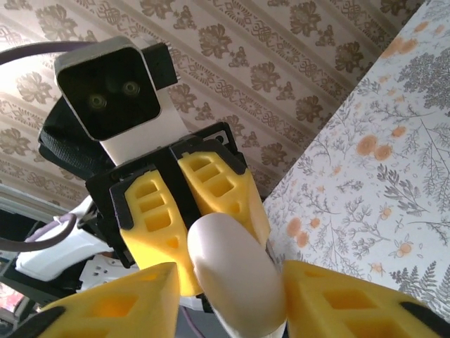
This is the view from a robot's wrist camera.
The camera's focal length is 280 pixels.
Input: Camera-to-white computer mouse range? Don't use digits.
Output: seventy-nine millimetres
